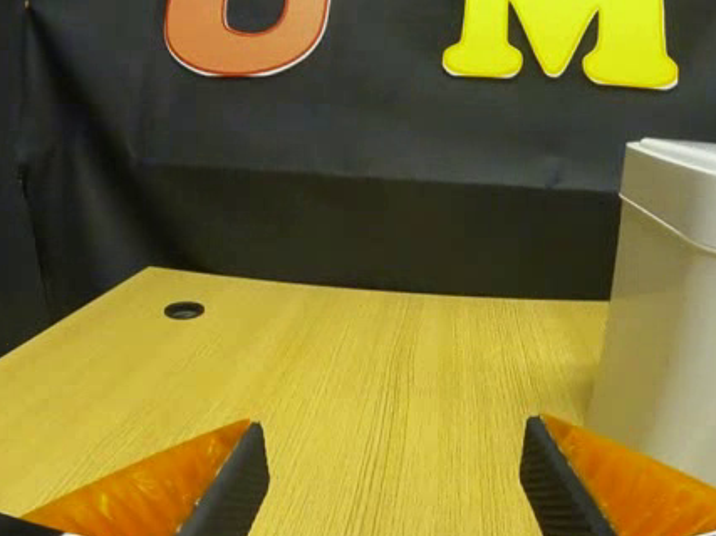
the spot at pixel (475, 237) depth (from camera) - 68.0 centimeters
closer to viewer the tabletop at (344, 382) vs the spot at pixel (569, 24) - the tabletop at (344, 382)
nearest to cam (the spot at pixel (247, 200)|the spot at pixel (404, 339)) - the spot at pixel (404, 339)
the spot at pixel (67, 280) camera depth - 80.6 centimeters
